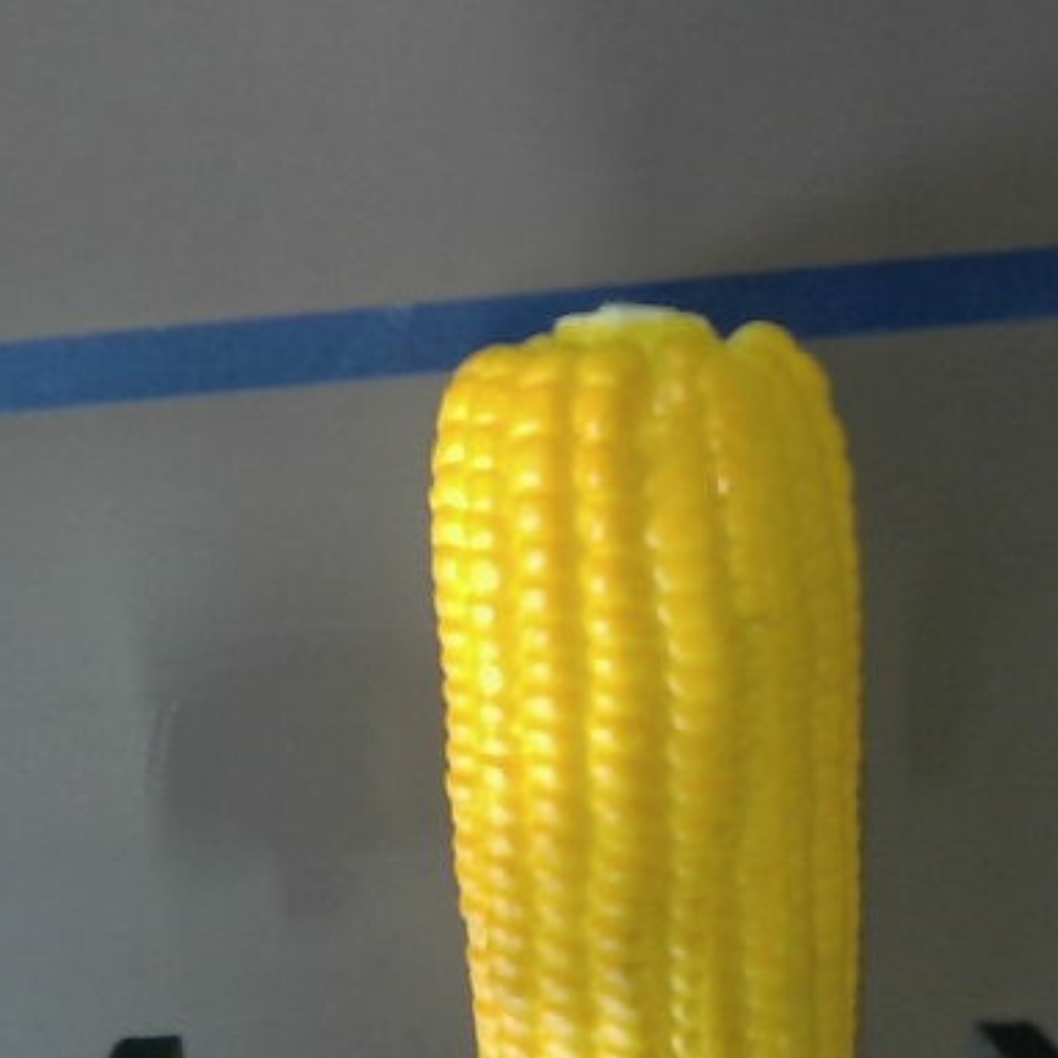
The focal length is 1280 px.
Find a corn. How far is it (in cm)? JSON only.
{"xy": [645, 553], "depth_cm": 13.7}
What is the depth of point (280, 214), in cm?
17.5
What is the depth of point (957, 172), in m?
0.175
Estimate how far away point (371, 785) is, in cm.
18.6
